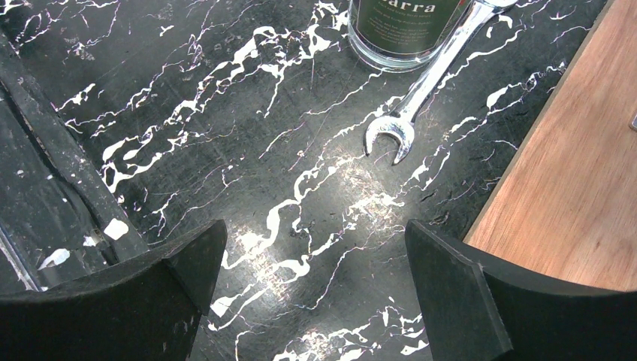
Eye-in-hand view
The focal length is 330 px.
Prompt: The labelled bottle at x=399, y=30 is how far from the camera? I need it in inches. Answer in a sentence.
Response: The labelled bottle at x=399, y=30 sits about 9.3 in away.

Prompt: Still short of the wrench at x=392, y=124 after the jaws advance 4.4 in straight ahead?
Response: yes

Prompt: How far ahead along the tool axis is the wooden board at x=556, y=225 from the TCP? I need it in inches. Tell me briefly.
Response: 2.5 in in the pointing direction.

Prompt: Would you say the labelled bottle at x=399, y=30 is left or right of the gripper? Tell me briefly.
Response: Right, as far as I can tell.

